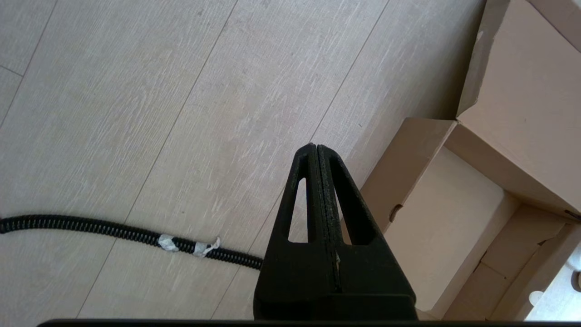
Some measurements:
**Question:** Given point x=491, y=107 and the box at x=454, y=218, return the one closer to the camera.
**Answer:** Point x=491, y=107.

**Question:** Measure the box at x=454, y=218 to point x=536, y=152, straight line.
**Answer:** 188mm.

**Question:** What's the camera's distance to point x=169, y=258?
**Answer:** 511mm.

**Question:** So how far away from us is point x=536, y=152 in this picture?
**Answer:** 442mm.

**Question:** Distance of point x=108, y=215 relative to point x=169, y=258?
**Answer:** 124mm.

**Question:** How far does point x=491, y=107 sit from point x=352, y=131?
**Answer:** 206mm.

